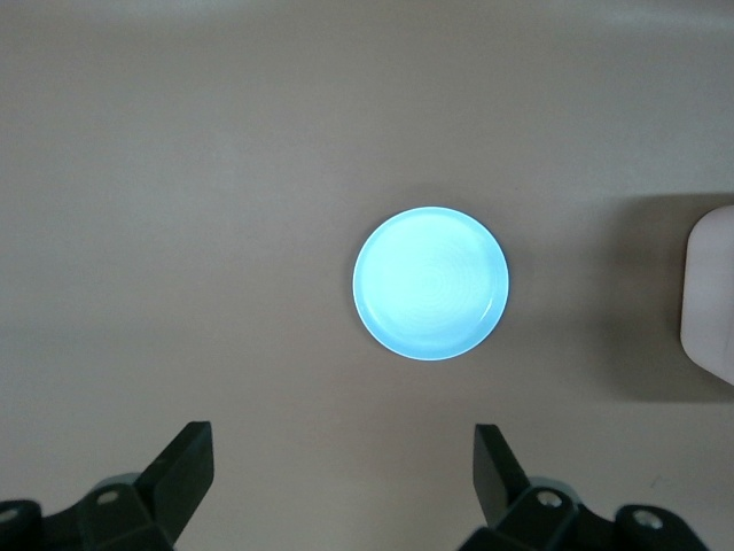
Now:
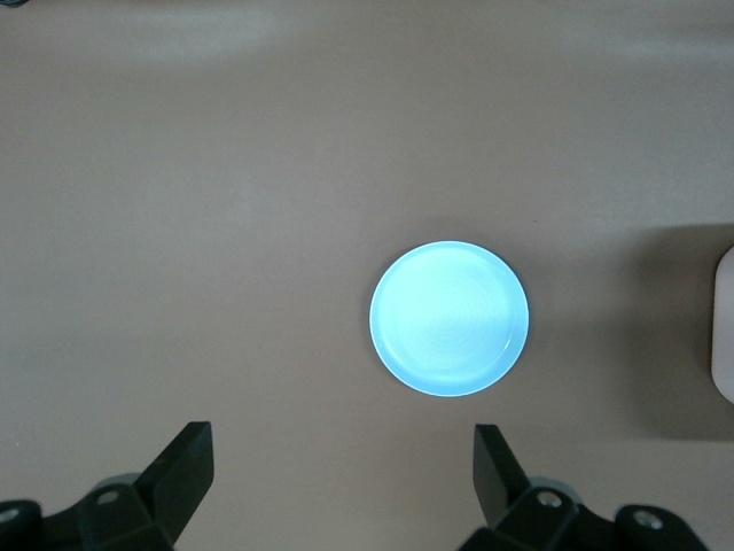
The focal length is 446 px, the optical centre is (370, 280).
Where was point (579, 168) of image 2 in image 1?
[561, 136]
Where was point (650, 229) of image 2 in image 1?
[627, 197]
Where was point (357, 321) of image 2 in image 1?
[340, 287]
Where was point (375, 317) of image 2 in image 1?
[358, 285]
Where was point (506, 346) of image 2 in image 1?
[486, 311]
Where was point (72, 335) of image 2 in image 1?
[51, 301]
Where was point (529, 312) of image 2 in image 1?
[509, 278]
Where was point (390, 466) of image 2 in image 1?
[372, 429]
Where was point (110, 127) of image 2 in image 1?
[87, 86]
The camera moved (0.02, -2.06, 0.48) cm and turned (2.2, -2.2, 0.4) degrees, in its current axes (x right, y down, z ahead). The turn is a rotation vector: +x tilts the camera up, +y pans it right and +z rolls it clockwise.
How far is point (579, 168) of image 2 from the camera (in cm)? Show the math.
In image 1: (561, 136)
Lens distortion: small
Corrected for the turn = (561, 136) rotated by (-2.2, 2.2, -0.4) degrees = (578, 151)
Parallax in y = 151 - 168 = -17 px
Pixels from centre = 151 - 280 = -129 px
Depth = (focal length × move down - pixels from centre × move ahead) / parallax = (446 × (-2.06) - (-129) × 0.48) / (-17) = (-918.76 - (-61.92)) / (-17) = -856.84 / (-17) = 50.4 cm
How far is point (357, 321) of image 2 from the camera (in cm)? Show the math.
In image 1: (340, 287)
Lens distortion: small
Corrected for the turn = (340, 287) rotated by (-2.2, 2.2, -0.4) degrees = (357, 304)
Parallax in y = 304 - 321 = -17 px
Pixels from centre = 304 - 280 = 24 px
Depth = (focal length × move down - pixels from centre × move ahead) / parallax = (446 × (-2.06) - 24 × 0.48) / (-17) = (-918.76 - 11.52) / (-17) = -930.28 / (-17) = 54.7 cm
